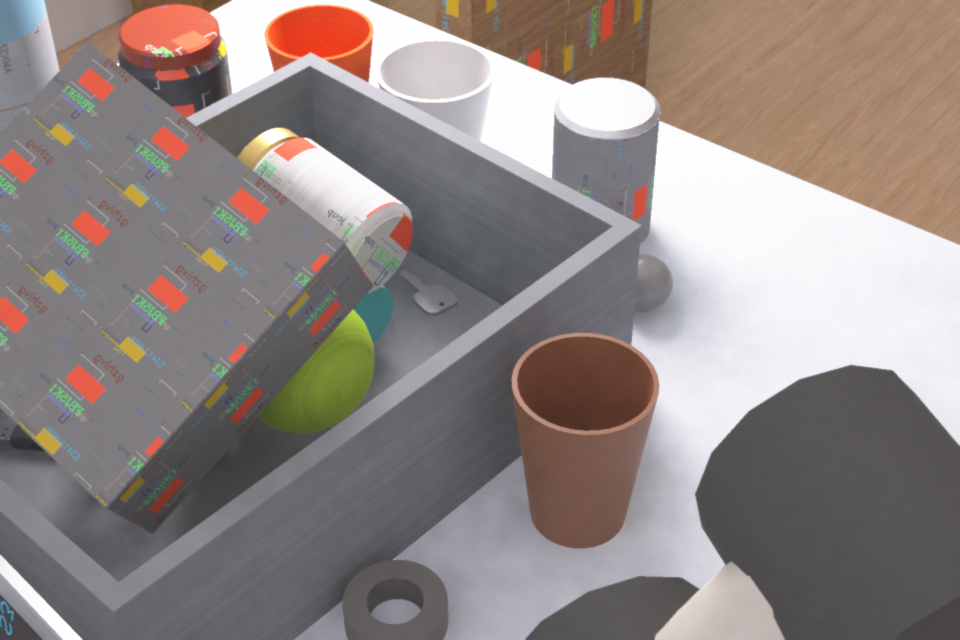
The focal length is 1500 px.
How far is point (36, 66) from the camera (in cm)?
104.9
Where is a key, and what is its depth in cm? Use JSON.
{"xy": [430, 296], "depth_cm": 105.0}
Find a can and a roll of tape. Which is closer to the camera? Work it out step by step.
Can: at (608, 145), depth ~ 102.3 cm
Roll of tape: at (392, 587), depth ~ 85.1 cm
Depths: 85.1 < 102.3
Closer to the camera: roll of tape
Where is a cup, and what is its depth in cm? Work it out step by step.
Location: (579, 462)
Opposite edges: (578, 333), (607, 540)
Size in the image = sqrt((607 - 578)**2 + (540 - 333)**2) = 209 px
Real size ~ 12.4 cm
Distance = focal length * real size / size in the image = 1500 * 12.4 / 209 = 89.0 cm
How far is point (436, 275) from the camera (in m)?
1.07
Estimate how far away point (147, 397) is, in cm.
77.3
